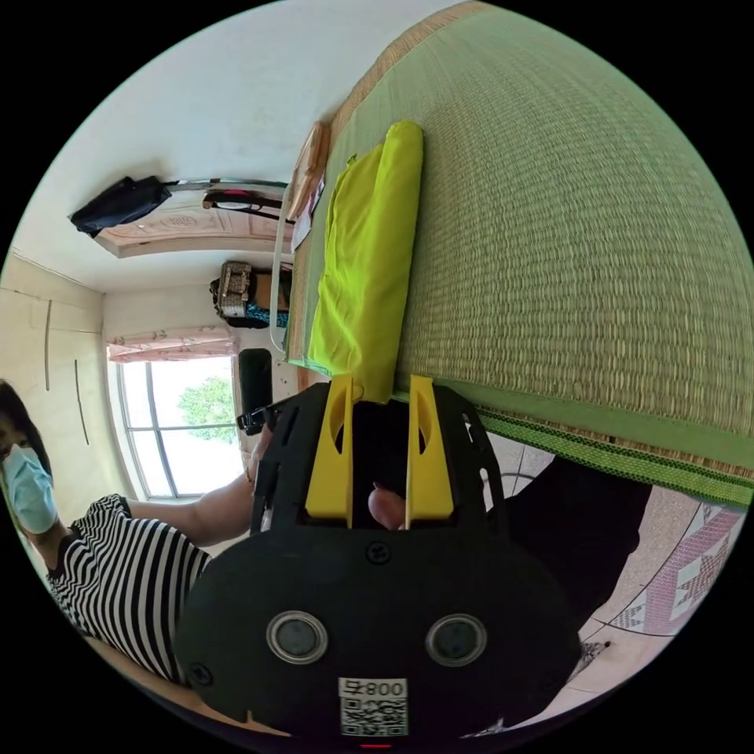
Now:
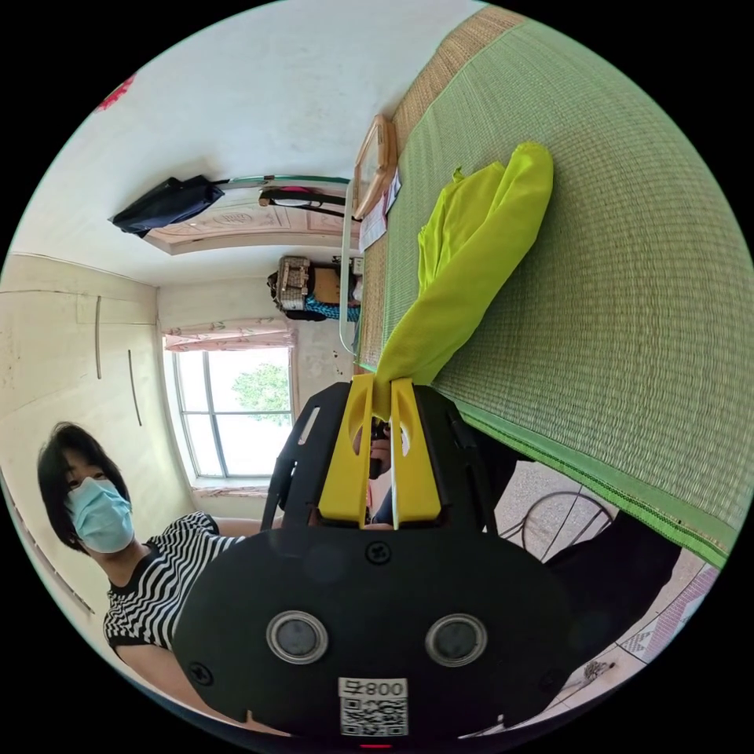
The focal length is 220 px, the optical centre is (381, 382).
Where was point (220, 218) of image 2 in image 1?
[166, 221]
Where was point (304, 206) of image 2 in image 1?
[244, 209]
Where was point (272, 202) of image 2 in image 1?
[215, 205]
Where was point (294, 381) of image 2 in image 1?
[237, 391]
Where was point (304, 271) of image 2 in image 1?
[245, 276]
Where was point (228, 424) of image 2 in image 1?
[174, 440]
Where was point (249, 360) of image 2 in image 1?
[191, 370]
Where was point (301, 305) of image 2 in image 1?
[242, 312]
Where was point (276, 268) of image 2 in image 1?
[218, 273]
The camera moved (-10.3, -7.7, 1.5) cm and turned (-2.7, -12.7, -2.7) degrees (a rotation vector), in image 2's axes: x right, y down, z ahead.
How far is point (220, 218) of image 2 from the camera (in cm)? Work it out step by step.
Match in image 1: (166, 221)
Lens distortion: too large to triangulate
Estimated depth ≈ 123.7 cm
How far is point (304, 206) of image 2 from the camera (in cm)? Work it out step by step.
Match in image 1: (244, 209)
Lens distortion: too large to triangulate
Estimated depth ≈ 111.4 cm
